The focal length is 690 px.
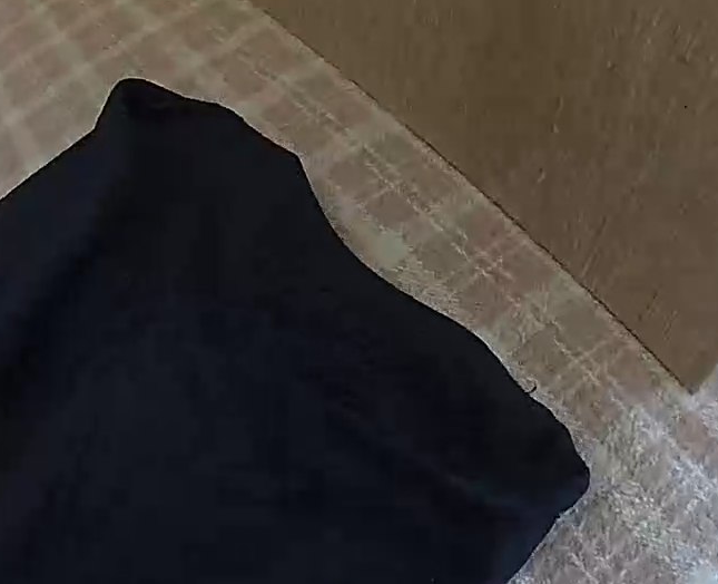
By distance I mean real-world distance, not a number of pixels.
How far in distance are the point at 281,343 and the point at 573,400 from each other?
93mm

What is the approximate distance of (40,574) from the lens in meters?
0.184

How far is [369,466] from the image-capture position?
19.4 cm

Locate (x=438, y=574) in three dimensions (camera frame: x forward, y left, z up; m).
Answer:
(0.174, -0.020, -0.076)

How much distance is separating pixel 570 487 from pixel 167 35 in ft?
0.938

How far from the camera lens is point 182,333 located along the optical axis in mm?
222

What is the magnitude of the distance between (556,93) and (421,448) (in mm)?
111

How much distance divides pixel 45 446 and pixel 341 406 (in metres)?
0.101

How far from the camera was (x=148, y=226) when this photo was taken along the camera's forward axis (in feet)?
0.809

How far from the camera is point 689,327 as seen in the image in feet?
0.612

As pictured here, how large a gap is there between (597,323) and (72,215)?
19.8cm

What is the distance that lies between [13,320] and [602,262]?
0.678 feet

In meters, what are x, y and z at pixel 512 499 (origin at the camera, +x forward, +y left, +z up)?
(0.182, -0.042, -0.058)

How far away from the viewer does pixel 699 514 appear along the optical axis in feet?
0.573

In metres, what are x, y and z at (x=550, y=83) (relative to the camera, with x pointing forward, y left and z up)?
(0.188, -0.052, 0.062)

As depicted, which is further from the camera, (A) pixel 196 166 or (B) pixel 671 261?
(A) pixel 196 166

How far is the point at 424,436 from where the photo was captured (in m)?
0.196

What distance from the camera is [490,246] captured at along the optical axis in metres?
0.234

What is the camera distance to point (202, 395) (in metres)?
0.210

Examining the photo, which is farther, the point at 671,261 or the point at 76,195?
the point at 76,195
